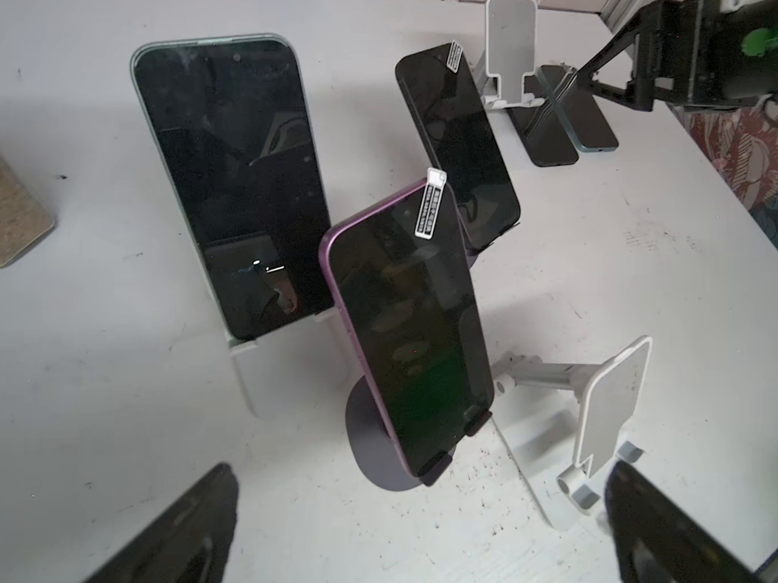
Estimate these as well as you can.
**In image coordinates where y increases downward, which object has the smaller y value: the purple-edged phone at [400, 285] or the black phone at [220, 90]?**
the black phone

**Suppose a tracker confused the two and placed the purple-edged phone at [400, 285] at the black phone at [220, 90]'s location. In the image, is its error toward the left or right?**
left

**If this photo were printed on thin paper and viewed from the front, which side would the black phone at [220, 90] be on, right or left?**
left

